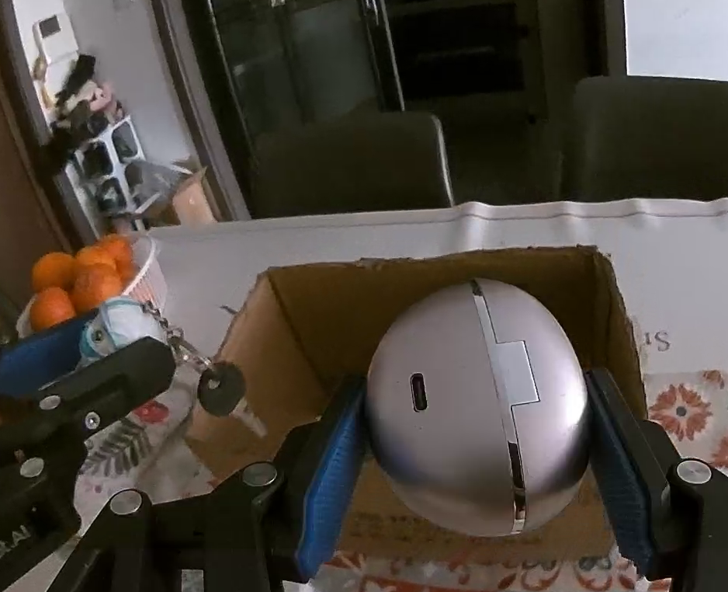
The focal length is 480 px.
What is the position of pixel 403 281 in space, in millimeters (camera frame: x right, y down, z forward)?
(25, -9, 312)

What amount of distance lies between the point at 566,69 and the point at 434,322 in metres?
1.582

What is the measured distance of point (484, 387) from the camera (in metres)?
0.094

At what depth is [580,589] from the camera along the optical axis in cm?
24.4

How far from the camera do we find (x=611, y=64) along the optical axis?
1.096 metres

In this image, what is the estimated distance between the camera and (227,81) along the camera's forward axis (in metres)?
1.660

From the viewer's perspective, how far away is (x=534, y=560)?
10.62 inches

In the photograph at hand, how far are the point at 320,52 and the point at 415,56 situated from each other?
33.4cm

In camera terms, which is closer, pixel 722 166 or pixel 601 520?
pixel 601 520

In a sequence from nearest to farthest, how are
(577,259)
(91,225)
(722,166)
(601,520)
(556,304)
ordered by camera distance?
(601,520)
(577,259)
(556,304)
(722,166)
(91,225)

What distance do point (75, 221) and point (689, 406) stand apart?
7.394 feet

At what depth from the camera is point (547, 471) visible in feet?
0.285

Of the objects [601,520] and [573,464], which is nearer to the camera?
[573,464]

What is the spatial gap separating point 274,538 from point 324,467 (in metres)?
0.018

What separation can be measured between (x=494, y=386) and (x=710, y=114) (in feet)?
2.525

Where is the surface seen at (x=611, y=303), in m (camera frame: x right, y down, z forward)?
(0.139, 0.006, 0.245)

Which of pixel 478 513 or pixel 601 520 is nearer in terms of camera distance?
pixel 478 513

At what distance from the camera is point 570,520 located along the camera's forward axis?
0.658 feet

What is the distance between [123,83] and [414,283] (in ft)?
6.387

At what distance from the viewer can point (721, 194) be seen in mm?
598

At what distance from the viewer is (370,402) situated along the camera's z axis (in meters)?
0.107

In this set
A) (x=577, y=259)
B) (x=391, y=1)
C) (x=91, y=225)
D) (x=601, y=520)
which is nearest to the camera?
(x=601, y=520)

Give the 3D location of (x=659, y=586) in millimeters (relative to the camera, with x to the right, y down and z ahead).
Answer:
(173, 194, 222)
